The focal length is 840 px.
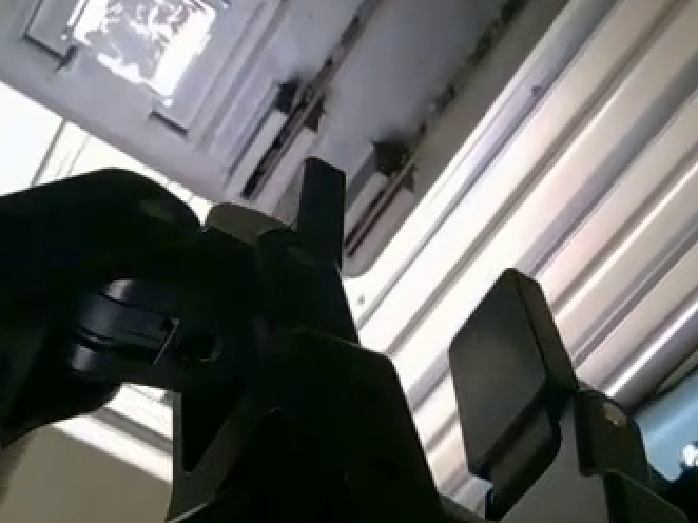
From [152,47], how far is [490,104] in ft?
0.348

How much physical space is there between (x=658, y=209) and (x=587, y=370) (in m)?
0.070

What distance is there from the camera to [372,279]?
30.7 centimetres

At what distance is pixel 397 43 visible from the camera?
0.258 metres

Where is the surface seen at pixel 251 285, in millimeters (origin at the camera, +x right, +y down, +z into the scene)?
(-12, 3, 107)

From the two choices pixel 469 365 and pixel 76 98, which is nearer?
pixel 469 365

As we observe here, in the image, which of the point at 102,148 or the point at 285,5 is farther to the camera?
the point at 102,148

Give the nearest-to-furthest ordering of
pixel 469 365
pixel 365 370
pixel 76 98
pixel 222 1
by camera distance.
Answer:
pixel 365 370
pixel 469 365
pixel 222 1
pixel 76 98

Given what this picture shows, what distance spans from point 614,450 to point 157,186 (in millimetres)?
70

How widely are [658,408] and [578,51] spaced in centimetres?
13.1

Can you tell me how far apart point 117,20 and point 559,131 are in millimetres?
145

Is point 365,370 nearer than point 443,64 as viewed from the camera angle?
Yes

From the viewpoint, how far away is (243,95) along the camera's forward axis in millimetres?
265

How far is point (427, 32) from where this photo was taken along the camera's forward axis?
256 mm

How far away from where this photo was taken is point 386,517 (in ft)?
0.239

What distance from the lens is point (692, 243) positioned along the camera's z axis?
296 mm

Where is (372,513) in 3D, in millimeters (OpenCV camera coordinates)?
(2, 22, 73)

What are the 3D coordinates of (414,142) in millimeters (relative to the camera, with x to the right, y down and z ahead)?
(21, -38, 271)

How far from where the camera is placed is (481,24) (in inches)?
10.01

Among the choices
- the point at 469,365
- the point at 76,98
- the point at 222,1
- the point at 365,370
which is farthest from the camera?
the point at 76,98

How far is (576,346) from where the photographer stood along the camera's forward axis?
317 millimetres

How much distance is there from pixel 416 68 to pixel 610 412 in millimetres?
166

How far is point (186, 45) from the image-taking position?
251mm
